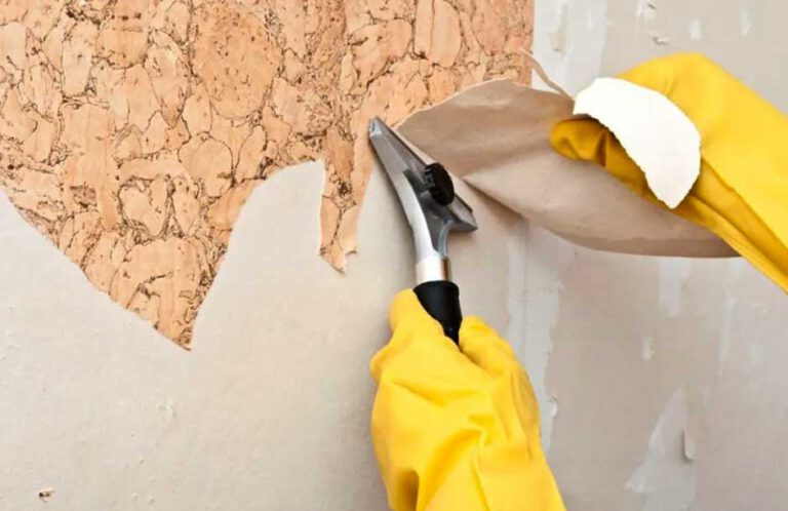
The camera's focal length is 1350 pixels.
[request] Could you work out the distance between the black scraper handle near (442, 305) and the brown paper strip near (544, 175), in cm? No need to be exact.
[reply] 16
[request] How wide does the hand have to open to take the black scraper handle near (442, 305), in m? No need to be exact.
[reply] 0.03
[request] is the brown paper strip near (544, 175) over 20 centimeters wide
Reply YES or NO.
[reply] NO
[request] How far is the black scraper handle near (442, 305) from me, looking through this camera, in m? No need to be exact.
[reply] 1.03
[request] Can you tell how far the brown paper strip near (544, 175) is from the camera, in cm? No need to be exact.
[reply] 111
